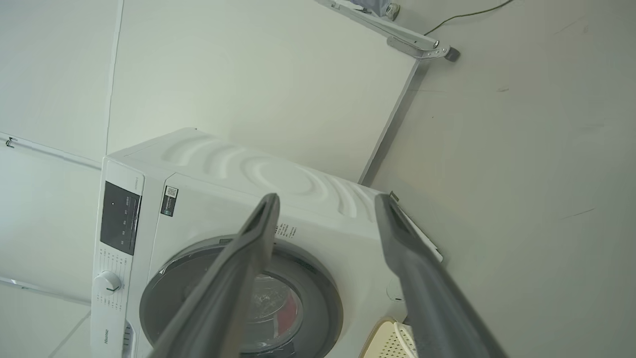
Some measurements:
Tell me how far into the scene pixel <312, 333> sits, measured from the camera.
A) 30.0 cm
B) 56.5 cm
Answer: B
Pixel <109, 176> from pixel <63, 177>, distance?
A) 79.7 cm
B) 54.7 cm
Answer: A
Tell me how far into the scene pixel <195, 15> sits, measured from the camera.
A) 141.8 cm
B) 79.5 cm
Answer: B
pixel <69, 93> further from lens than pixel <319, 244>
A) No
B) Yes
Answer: B
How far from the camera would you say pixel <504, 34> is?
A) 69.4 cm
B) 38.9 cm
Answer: A
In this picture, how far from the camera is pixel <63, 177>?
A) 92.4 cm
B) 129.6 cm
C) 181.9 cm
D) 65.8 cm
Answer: A
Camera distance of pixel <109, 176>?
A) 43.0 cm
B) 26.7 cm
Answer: A
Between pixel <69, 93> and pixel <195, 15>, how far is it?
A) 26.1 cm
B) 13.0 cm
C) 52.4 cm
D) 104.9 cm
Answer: C
